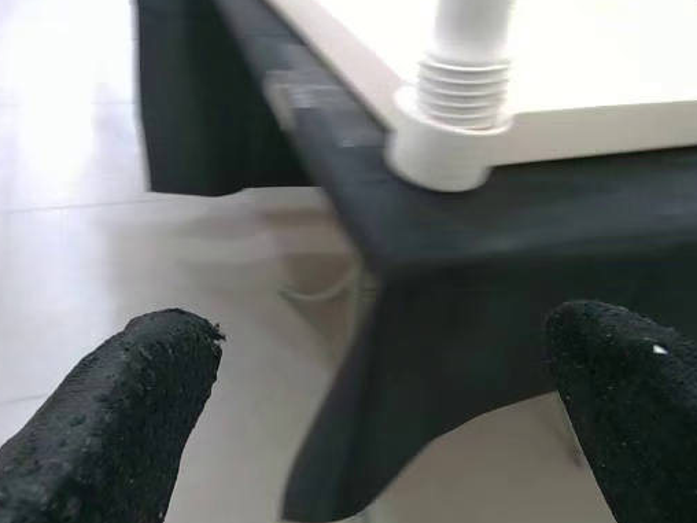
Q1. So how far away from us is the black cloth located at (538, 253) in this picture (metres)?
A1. About 0.29 m.

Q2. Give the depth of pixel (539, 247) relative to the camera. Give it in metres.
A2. About 0.29 m.

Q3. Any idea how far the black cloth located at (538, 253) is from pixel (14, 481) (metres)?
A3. About 0.27 m.

